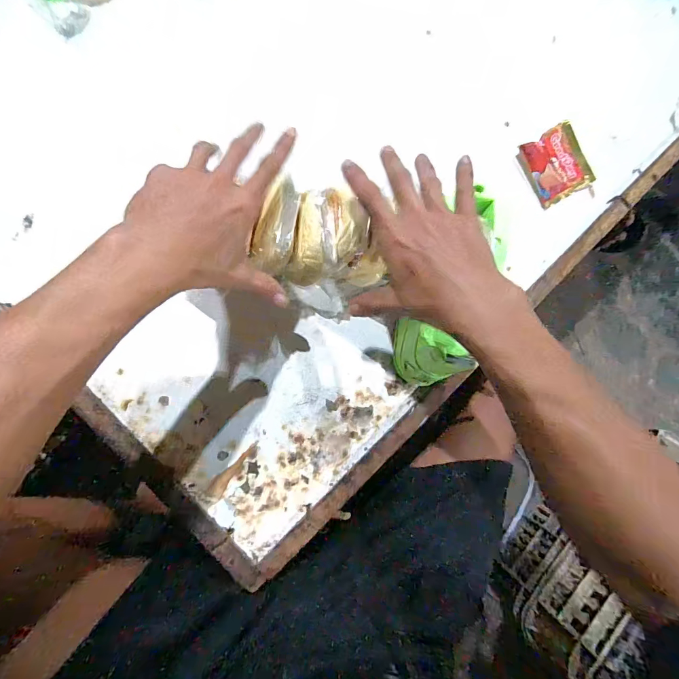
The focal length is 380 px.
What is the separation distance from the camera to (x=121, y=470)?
1.222ft

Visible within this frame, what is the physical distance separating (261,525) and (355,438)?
137 mm

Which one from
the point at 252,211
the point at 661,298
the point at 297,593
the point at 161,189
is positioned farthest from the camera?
the point at 661,298

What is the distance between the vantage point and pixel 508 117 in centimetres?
48.3

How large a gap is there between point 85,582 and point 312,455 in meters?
0.22

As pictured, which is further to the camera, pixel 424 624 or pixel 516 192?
pixel 516 192

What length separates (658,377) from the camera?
0.84 m

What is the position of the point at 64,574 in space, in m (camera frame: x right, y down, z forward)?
(-0.223, 0.190, 0.310)

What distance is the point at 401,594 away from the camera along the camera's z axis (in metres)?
0.40

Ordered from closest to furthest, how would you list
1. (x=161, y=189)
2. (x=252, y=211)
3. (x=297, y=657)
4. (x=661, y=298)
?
(x=161, y=189), (x=252, y=211), (x=297, y=657), (x=661, y=298)

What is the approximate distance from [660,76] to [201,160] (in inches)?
25.06

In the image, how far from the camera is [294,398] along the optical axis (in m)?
0.43

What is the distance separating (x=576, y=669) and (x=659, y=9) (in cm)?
79.2

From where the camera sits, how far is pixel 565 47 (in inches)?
19.99

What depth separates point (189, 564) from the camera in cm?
37.7

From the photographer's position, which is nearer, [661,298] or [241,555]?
[241,555]

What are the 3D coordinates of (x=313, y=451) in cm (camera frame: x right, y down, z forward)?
(-2.9, 12.5, 42.8)

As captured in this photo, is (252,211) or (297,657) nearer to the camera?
(252,211)

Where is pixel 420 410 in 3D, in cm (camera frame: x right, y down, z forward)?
(9.4, 8.2, 44.3)

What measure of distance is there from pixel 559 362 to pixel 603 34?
0.55m

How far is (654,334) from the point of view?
0.85m

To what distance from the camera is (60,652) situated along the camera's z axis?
0.29 meters

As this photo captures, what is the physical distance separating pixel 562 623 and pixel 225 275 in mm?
380
